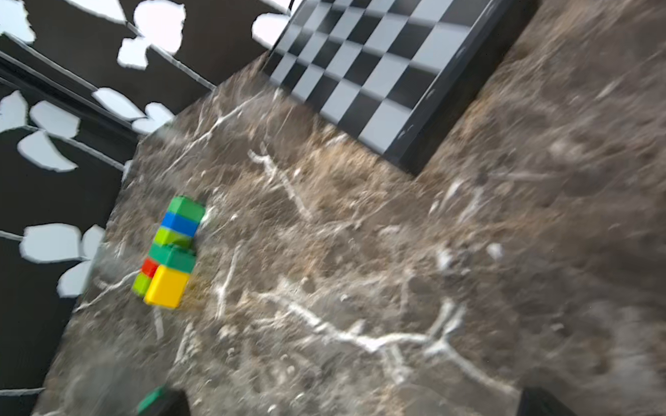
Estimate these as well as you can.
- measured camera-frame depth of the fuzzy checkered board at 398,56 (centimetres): 26.4
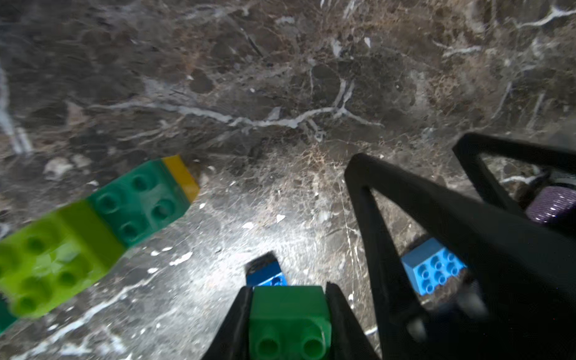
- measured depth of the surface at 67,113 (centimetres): 13.7
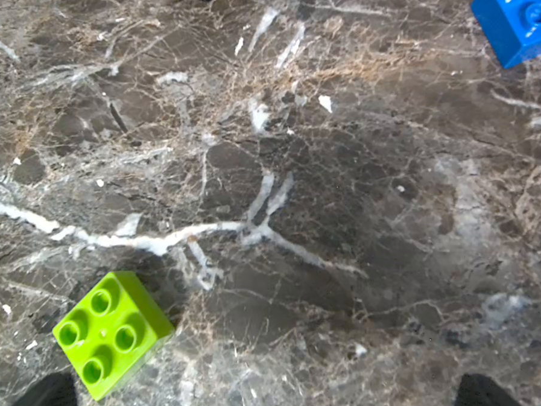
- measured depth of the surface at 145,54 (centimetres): 19.6
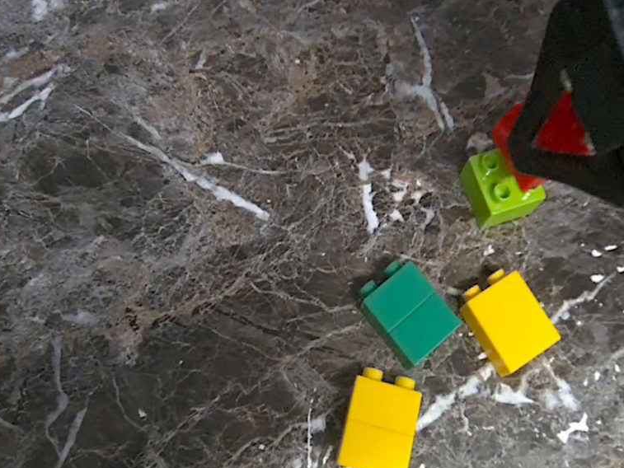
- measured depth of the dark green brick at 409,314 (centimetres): 26.0
